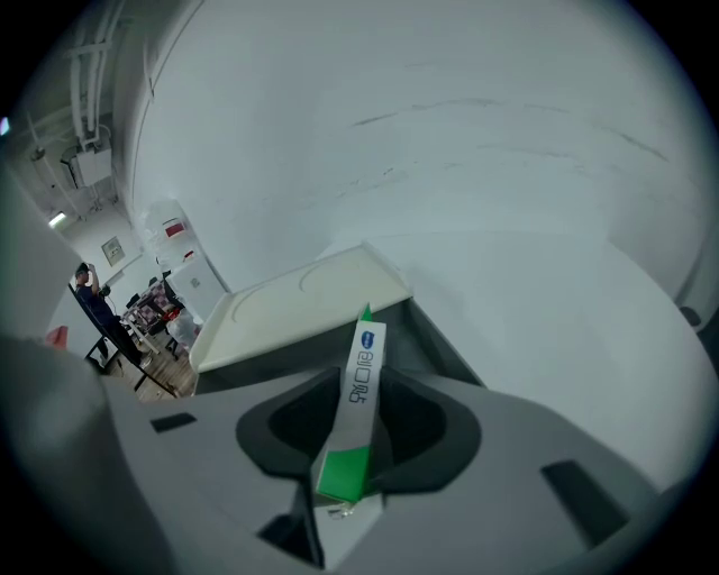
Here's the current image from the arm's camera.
Query: I'd like to know the distance between the spot at 340,285 and the spot at 394,350.
(A) 9.0 cm (B) 17.9 cm
Result: A
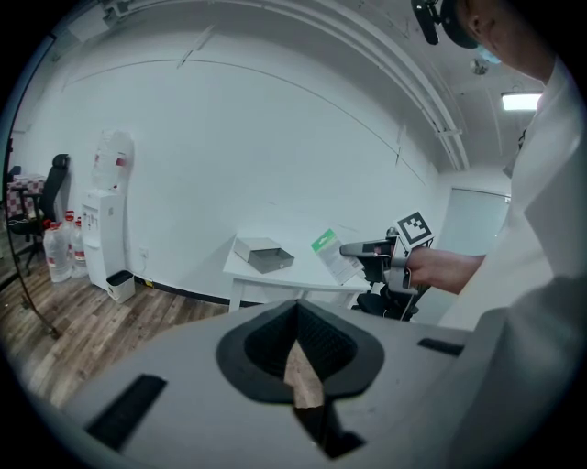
Query: I'd like to know the distance between the spot at 222,308 and the spot at 256,148.
(A) 304.0 cm (B) 140.8 cm
Result: B
